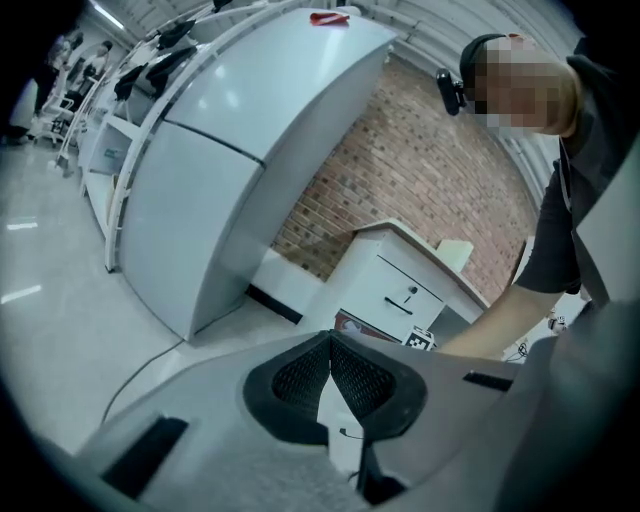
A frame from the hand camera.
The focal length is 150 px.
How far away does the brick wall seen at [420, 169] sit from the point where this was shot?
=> 853 millimeters
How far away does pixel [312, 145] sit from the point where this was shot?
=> 508 millimeters
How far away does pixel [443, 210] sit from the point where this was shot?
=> 893 millimeters
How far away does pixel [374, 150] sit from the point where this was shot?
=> 843 millimeters
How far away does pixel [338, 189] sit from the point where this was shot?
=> 888 millimeters
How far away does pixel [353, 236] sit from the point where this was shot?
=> 932 millimeters
